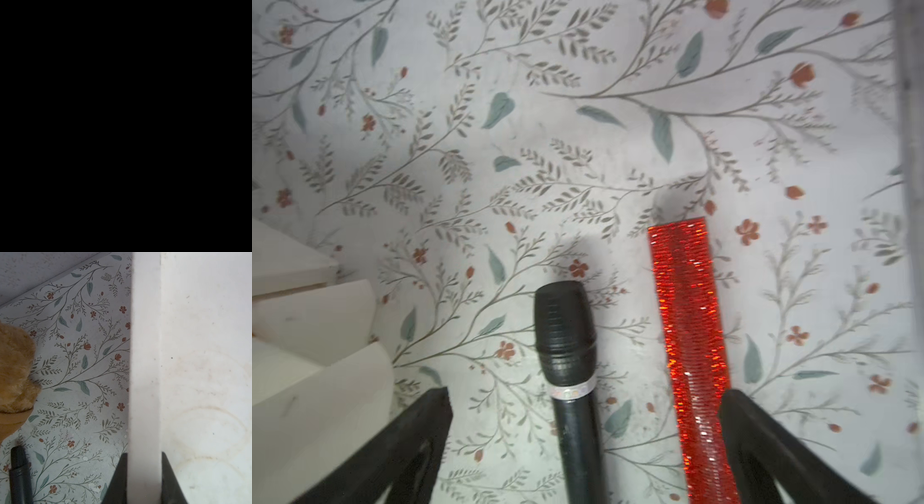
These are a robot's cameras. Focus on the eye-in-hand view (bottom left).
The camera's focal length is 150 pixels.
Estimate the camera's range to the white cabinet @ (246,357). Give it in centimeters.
9.5
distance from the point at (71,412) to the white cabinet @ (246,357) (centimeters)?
33.2
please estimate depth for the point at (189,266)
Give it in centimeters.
10.4
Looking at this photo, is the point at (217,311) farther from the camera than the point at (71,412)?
no
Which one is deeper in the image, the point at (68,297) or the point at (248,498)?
point at (68,297)
